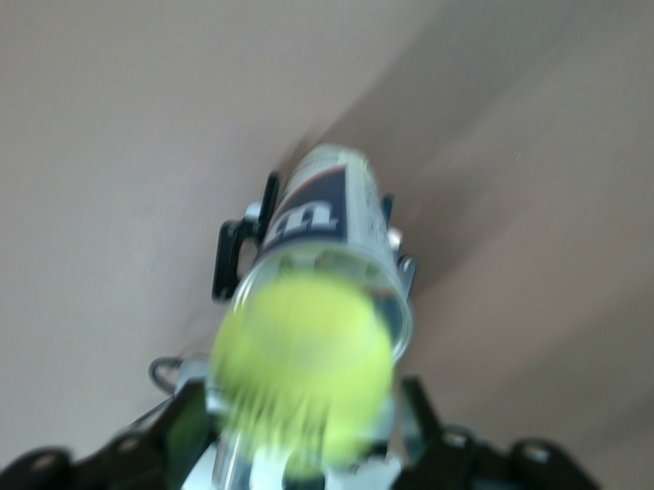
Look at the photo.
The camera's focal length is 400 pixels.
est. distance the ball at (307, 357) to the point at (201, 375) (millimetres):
52
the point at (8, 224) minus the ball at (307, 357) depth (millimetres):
231
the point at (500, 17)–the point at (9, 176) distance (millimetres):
430
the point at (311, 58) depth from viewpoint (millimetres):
308
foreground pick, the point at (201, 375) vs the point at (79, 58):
point at (201, 375)
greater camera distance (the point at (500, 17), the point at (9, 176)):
point at (9, 176)
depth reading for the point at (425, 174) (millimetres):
348
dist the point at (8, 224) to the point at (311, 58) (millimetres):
323
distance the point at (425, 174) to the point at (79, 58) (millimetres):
295
